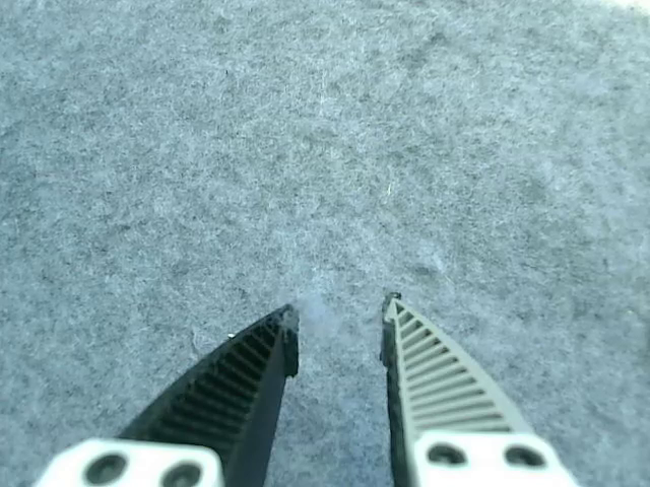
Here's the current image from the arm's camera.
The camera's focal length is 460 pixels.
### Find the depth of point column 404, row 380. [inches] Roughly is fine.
I'd say 4 inches.

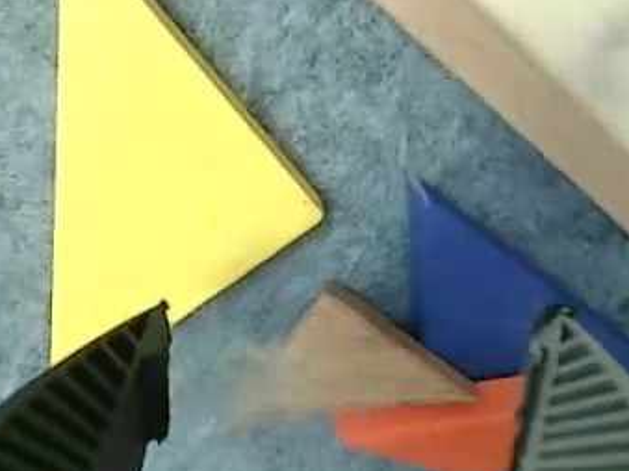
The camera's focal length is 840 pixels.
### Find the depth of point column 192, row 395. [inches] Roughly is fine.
I'd say 7 inches.

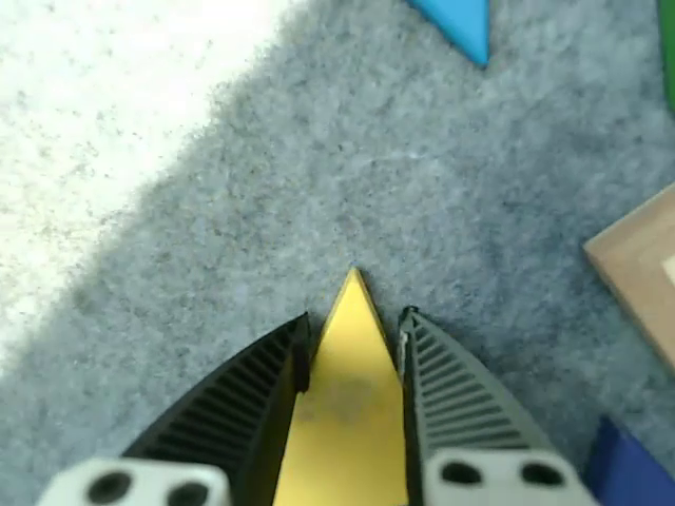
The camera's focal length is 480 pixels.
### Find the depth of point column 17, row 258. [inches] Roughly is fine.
I'd say 5 inches.

